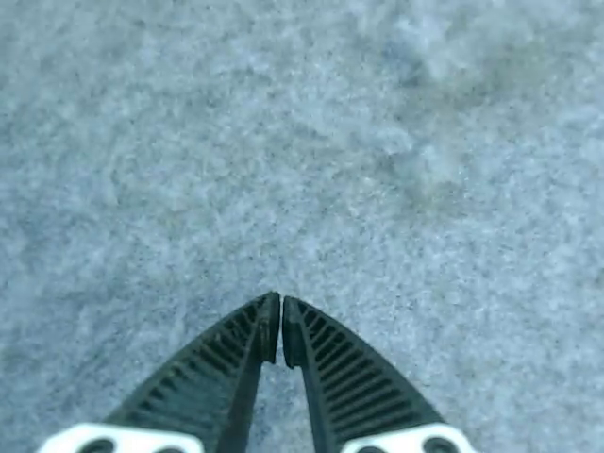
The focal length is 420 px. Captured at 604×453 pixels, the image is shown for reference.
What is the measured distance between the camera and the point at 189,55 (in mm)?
157

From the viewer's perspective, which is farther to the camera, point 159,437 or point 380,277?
point 380,277

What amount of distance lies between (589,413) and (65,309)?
0.172 meters

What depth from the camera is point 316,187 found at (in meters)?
0.147

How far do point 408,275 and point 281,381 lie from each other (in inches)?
2.10

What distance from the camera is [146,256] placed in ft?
0.477

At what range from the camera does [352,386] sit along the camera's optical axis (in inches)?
3.55

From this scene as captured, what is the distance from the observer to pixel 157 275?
14.4cm

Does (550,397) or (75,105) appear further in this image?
(75,105)

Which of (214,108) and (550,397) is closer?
(550,397)

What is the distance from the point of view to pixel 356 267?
0.465ft

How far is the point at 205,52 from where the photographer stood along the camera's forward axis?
0.516 ft

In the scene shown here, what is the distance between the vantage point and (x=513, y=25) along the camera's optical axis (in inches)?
6.05

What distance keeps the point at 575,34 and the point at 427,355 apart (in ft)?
0.411

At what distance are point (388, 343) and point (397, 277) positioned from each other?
2.1 centimetres

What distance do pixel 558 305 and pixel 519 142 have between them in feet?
0.183

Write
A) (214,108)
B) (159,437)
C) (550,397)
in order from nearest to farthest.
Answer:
(159,437) < (550,397) < (214,108)

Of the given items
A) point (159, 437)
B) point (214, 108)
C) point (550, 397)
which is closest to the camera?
point (159, 437)

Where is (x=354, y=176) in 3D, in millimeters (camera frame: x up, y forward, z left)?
(18, 147, -14)

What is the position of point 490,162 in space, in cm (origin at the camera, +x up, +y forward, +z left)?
(2.2, 14.6, -6.0)

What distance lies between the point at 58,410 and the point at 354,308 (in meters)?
0.102

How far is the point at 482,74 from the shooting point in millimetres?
151

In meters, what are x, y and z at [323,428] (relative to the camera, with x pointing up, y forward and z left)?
(-0.038, 0.080, -0.002)
